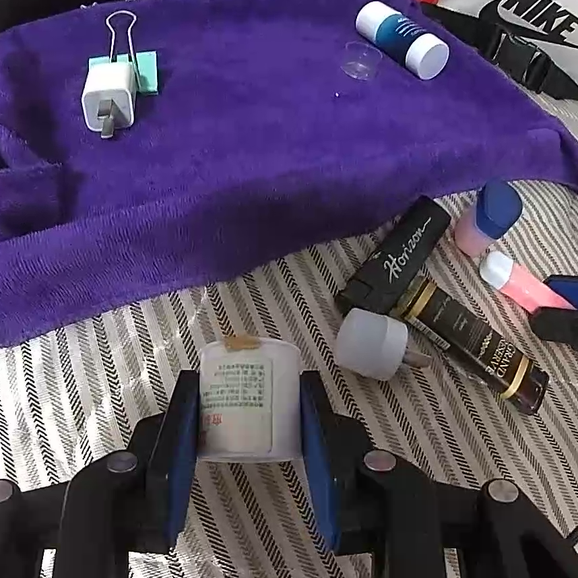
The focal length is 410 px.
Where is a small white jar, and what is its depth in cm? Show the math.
Position in the image: (248, 397)
Edges: (200, 398), (299, 398)
Apparent size = 299 − 200 = 99 px
True size ≈ 2.5 cm
Distance from the camera = focal length × true size ÷ apparent size = 410 × 2.5 ÷ 99 = 10.4 cm
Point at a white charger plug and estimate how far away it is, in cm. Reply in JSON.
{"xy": [108, 102], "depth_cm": 18.7}
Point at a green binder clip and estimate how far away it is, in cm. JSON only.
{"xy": [142, 70], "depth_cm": 21.5}
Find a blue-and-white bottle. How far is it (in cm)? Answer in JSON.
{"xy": [401, 38], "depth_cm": 25.6}
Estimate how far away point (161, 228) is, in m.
0.14
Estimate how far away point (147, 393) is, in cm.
14.0
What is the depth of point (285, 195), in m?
0.15
